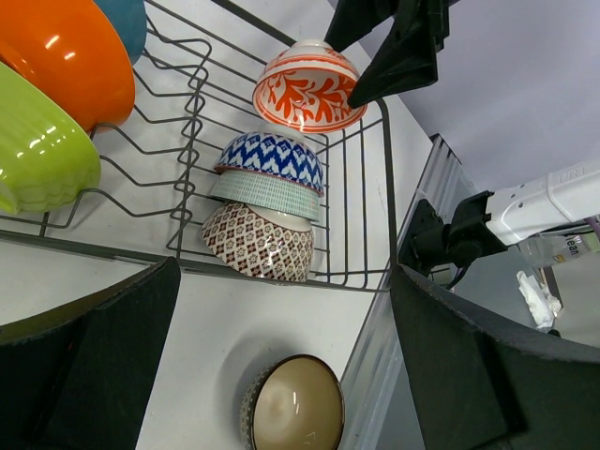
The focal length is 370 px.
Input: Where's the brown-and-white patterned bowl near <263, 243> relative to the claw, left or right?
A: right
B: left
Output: B
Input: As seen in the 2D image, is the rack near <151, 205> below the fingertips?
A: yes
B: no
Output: B
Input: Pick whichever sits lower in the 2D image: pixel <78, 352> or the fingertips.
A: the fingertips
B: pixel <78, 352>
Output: B
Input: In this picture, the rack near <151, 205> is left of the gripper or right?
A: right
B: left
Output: B
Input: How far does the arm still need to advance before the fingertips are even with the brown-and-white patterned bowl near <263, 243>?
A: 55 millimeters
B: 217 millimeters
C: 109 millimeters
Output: C
